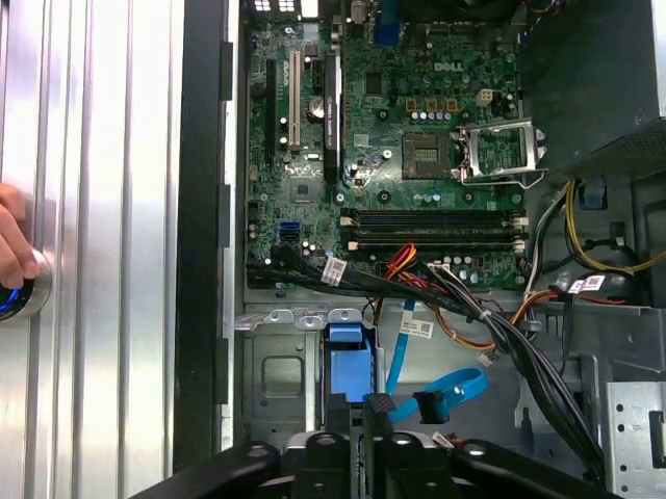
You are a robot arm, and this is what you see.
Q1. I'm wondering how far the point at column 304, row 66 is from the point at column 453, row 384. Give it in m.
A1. 0.289

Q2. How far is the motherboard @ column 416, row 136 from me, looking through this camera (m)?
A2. 0.365

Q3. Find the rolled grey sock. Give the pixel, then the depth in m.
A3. not in view

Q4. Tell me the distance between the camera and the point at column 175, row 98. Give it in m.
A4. 0.386

